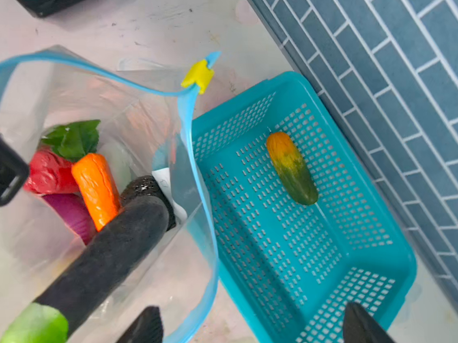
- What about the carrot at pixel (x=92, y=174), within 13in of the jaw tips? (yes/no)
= Yes
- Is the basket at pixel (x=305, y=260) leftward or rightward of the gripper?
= right
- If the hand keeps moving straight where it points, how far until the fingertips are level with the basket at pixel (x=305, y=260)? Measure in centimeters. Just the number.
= 28.5
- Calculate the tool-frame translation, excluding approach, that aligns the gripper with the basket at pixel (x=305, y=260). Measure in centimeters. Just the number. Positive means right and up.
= [10.0, -26.1]
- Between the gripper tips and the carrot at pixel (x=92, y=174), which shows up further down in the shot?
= The gripper tips
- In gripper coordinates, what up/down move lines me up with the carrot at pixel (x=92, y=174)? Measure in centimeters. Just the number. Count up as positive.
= -5.0
